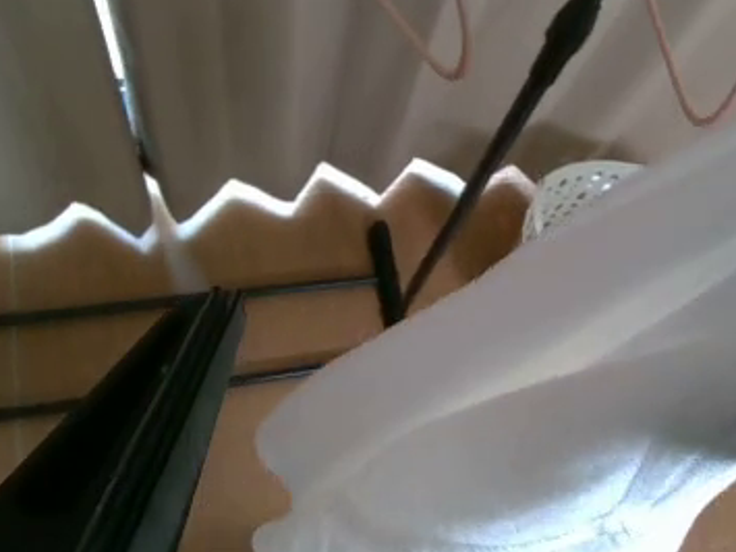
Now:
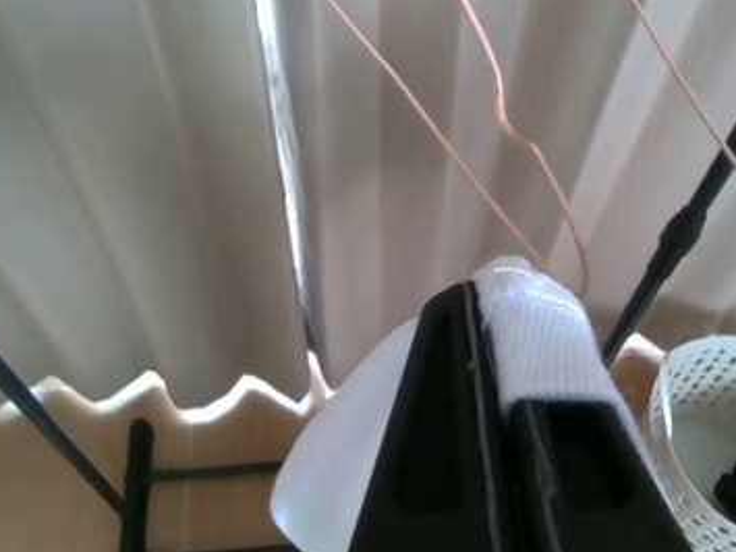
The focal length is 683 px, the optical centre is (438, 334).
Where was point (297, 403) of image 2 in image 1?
[138, 237]
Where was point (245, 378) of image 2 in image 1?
[73, 206]
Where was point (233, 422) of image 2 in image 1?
[63, 255]
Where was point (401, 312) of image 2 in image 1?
[254, 131]
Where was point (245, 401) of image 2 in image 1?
[75, 231]
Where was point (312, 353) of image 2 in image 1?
[150, 179]
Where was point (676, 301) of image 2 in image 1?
[558, 129]
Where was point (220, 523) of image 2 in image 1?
[59, 372]
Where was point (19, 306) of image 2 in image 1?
out of view
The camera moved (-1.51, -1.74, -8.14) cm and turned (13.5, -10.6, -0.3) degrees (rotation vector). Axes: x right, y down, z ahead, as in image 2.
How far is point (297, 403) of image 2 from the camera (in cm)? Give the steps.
Match in image 1: (138, 237)
Lens distortion: small
Without the rotation = (138, 237) rotated by (-13.5, 10.6, 0.3) degrees = (281, 399)
Shift in x = 281 - 297 = -16 px
Pixels from centre = 281 - 438 = -157 px
Depth = (focal length * move right - pixels from centre * move ahead) / shift = (683 * (-1.51) - (-157) * (-8.14)) / (-16) = (-1031.33 - 1277.98) / (-16) = -2309.31 / (-16) = 144.3 cm
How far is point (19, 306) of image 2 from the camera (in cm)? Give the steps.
Match in image 1: out of view, so can't triangulate
Estimated depth ≈ 110.9 cm
